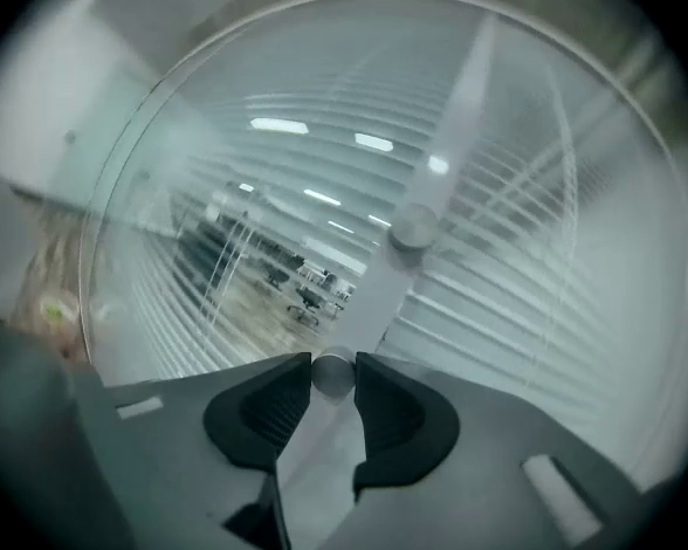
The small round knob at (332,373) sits 12 cm from the camera.
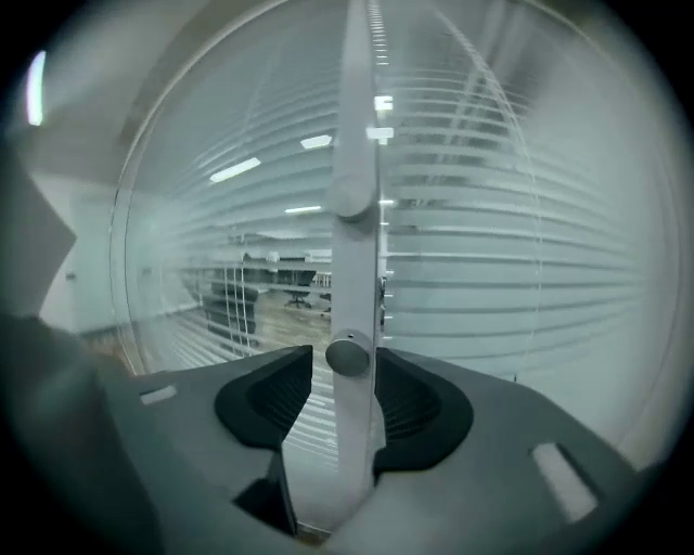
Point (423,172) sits 13 cm from the camera.
